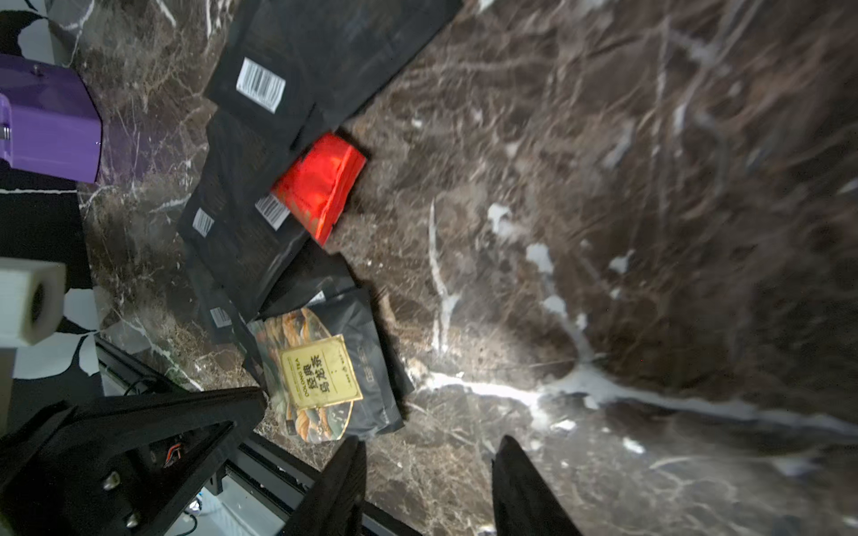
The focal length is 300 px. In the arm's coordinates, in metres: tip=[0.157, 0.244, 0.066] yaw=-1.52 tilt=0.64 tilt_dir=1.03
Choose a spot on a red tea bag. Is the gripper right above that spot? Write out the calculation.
Red tea bag: at (314, 186)
Going straight down, the gripper lands at: (489, 375)
Offset right in the image ≈ -0.099 m
Offset up in the image ≈ 0.086 m
Image right, in the arm's axes = (cos(yaw), sin(yaw)) = (cos(-1.52), sin(-1.52)) = (0.051, -0.999)
Image up, in the arm's axes = (-sin(yaw), cos(yaw)) = (0.999, 0.051)
Move = offset right · image right + offset up · image up = -0.099 · (0.051, -0.999) + 0.086 · (0.999, 0.051) = (0.081, 0.103) m
Target = tip + move = (0.157, 0.244) + (0.081, 0.103) = (0.238, 0.347) m
Length of the move = √(0.081² + 0.103²) = 0.131 m
Lined up (within 0.02 m)? 0.131 ≥ 0.02, so no
